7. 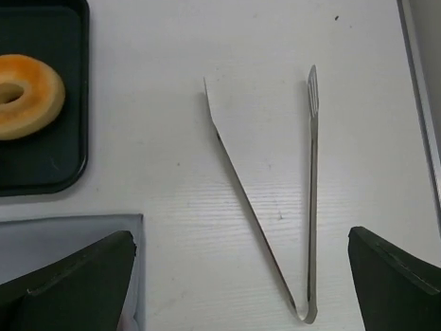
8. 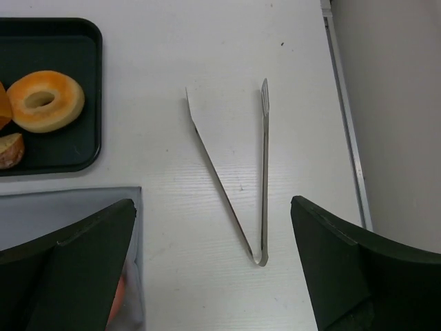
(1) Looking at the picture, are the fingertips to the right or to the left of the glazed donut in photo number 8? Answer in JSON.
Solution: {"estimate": "right"}
